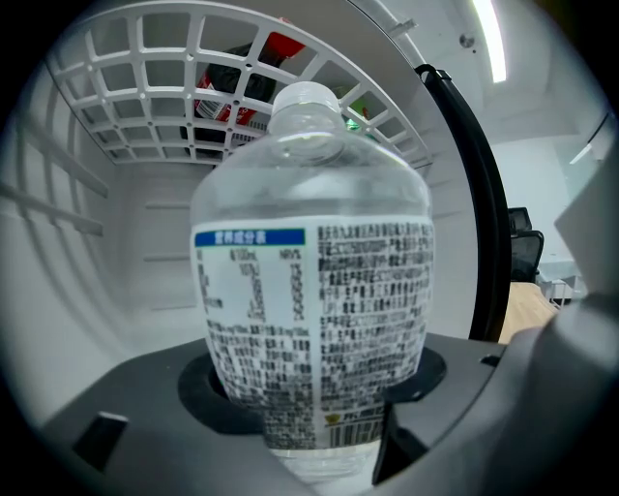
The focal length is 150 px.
the surface at (185,178) camera range ... 13.0 cm.
the surface at (195,302) camera range ... 13.6 cm.
distance between the surface at (191,337) and the surface at (179,299) ... 4.7 cm.
the surface at (179,299) camera depth ... 12.6 cm.
depth excess of the surface at (437,230) over the surface at (254,131) ... 2.4 cm.
range to the surface at (183,236) ... 13.2 cm.
estimated depth of the surface at (191,337) ... 12.6 cm.
